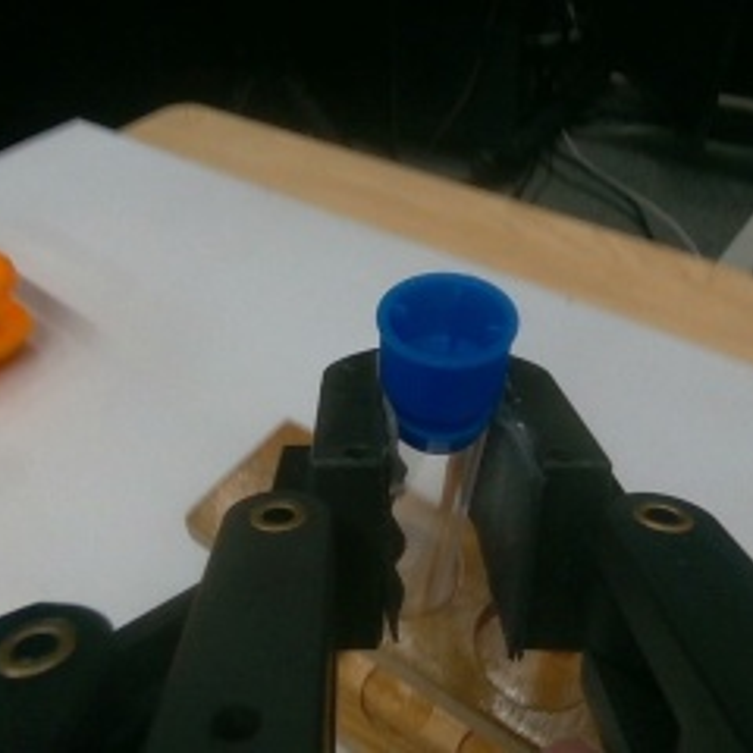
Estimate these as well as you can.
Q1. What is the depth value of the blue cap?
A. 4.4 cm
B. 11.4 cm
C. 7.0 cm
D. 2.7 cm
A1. C.

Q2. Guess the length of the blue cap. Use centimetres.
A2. 2.1 cm

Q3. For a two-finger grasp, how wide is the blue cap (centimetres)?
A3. 1.4 cm

